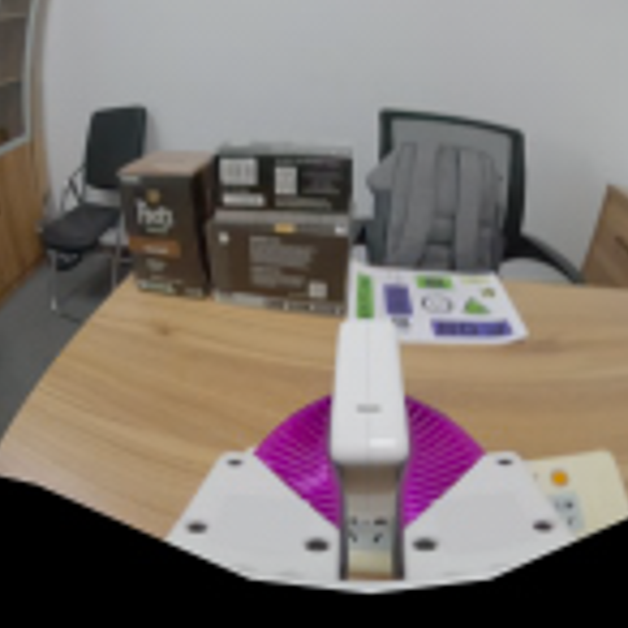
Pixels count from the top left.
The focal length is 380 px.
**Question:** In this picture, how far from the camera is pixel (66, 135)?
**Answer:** Around 1.477 m.

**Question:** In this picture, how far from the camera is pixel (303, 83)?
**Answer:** Around 1.257 m.

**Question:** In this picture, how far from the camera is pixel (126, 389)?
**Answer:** Around 0.302 m.

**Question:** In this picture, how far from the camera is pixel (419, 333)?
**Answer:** Around 0.376 m.

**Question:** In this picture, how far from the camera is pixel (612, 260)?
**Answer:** Around 0.955 m.

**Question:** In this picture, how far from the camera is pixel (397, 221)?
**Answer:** Around 0.790 m.

